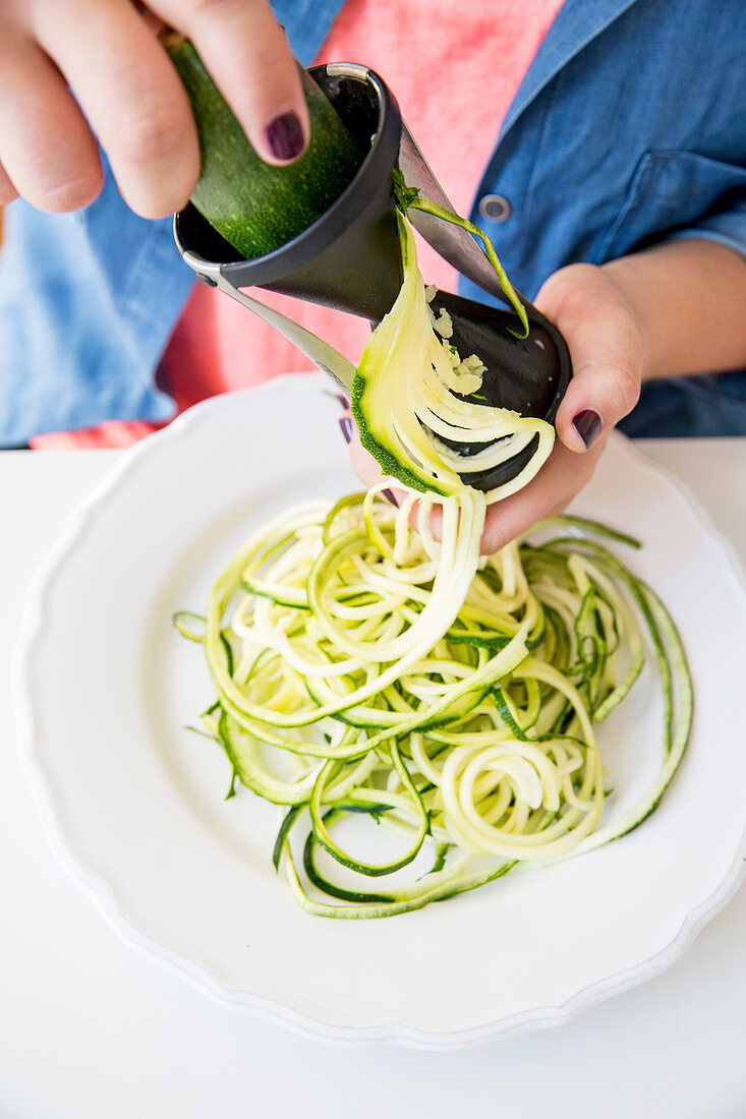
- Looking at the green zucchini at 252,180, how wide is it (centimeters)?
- Just about 6 centimeters.
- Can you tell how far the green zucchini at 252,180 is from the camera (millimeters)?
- Depth: 377 millimeters.
